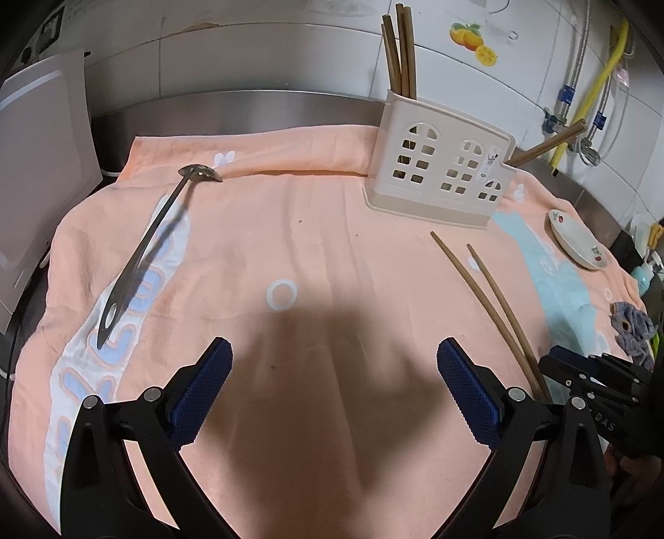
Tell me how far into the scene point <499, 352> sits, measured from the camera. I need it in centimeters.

19 cm.

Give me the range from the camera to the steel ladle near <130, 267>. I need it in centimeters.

17 cm.

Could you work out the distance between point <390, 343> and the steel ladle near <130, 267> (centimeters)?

23 cm.

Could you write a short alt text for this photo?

A robot gripper hovers over a peach cloth with a ladle, loose chopsticks and a pale plastic utensil holder against a tiled wall.

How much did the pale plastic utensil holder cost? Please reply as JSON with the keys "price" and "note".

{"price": null, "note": "The photo doesn't show what the holder cost, so I can't tell."}

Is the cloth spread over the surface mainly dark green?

No, the cloth is mainly a peachy pink.

